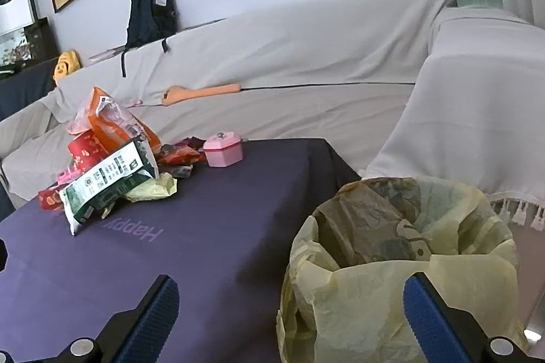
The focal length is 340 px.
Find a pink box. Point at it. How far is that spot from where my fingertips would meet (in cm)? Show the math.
Where the fingertips would meet: at (293, 283), depth: about 12.9 cm
Pink box: at (222, 148), depth: about 51.1 cm
Forward = object depth - fingertip depth = 51.1 - 12.9 = 38.2 cm
Right of the fingertips: about -10.7 cm
Down from the fingertips: about -10.3 cm
Total distance = sqrt(forward^2 + right^2 + down^2) = sqrt(38.2^2 + (-10.7)^2 + (-10.3)^2) = 41.0 cm
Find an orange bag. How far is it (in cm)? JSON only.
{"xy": [102, 114], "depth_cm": 44.3}
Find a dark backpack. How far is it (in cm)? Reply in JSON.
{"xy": [153, 7], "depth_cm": 130.9}
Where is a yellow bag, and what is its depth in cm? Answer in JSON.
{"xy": [351, 356], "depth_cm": 21.0}
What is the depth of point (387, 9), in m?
0.879
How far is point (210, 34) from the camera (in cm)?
116.8
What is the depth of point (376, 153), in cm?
56.5
